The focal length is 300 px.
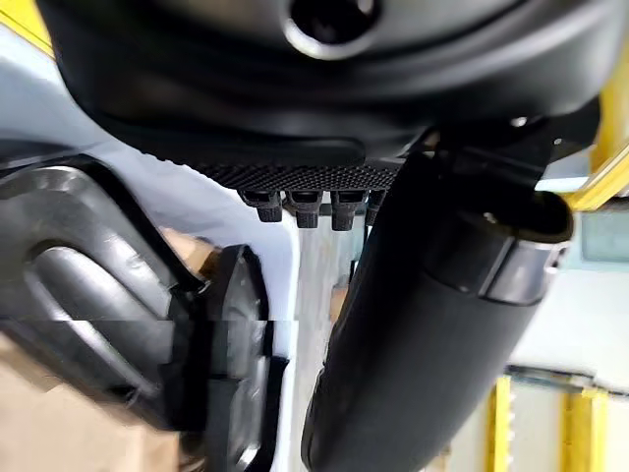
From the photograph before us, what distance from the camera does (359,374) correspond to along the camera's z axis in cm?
7.1

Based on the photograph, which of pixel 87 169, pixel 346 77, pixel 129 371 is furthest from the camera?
pixel 129 371

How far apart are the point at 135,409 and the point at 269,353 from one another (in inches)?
6.43

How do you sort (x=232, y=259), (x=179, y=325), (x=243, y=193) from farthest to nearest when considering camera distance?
(x=232, y=259) → (x=179, y=325) → (x=243, y=193)

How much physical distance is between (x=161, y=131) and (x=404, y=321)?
61mm

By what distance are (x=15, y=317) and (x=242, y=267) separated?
198 millimetres

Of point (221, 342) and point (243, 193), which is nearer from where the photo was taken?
point (243, 193)

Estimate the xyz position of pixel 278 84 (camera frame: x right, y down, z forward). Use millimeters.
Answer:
(-8, -26, 47)

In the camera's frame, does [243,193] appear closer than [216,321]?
Yes

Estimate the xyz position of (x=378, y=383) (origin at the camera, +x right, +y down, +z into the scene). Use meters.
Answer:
(0.012, 0.031, 0.069)

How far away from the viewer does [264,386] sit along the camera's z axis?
0.376 meters

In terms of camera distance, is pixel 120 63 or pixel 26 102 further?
pixel 26 102

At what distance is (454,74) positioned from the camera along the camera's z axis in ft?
0.142

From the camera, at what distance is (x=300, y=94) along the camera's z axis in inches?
1.88

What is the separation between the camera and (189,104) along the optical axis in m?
0.051

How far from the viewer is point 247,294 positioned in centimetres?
35.7

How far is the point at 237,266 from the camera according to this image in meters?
0.346

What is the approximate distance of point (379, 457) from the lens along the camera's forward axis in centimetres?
8.0

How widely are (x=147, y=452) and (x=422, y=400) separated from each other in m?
0.313

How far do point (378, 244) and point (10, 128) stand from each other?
213mm

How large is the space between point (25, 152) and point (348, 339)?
9.12 inches

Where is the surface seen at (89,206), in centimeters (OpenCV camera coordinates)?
(-16.4, -3.0, 20.6)

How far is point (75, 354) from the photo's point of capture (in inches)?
8.12
